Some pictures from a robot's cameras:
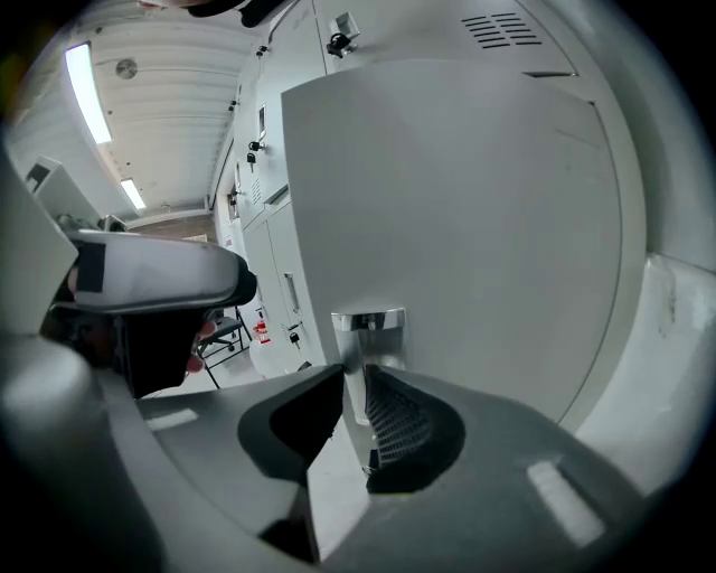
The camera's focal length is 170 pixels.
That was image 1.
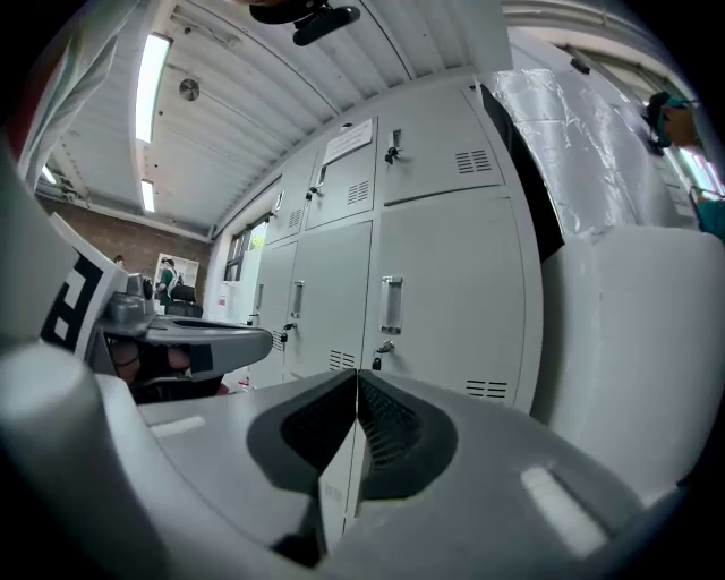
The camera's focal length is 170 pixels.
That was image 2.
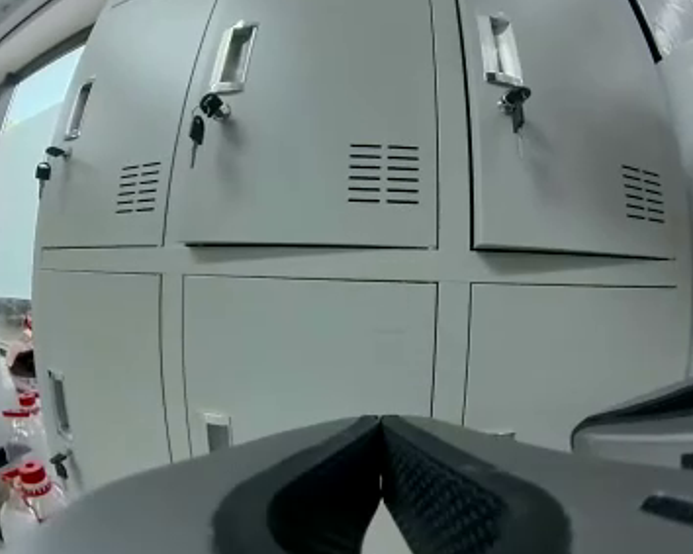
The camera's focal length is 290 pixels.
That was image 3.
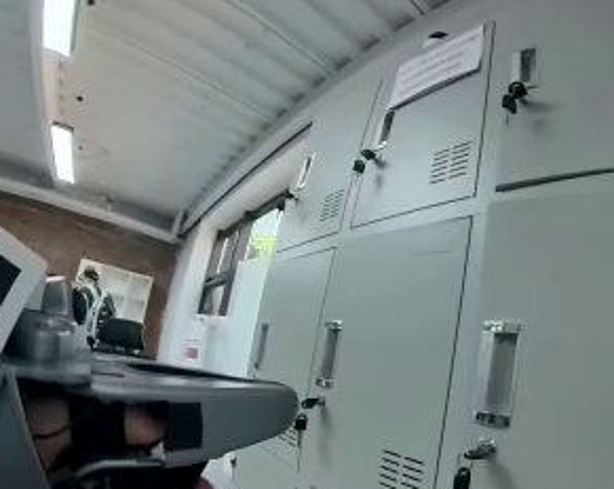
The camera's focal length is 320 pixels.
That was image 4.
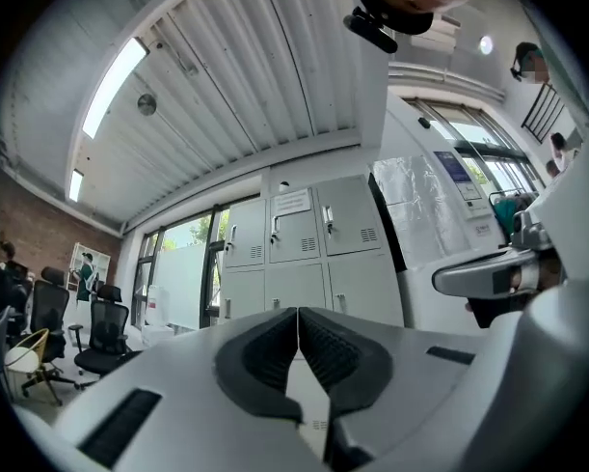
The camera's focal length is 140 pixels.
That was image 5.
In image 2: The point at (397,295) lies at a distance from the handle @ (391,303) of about 1.8 centimeters.
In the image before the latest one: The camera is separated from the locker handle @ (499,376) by 24.9 centimeters.
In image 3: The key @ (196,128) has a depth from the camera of 24.8 centimeters.
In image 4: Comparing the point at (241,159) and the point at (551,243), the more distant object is the point at (241,159).
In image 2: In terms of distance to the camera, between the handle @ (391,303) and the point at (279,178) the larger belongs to the point at (279,178).
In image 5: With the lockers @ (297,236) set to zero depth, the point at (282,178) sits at 84.1 centimeters.
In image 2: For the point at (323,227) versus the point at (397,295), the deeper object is the point at (323,227).
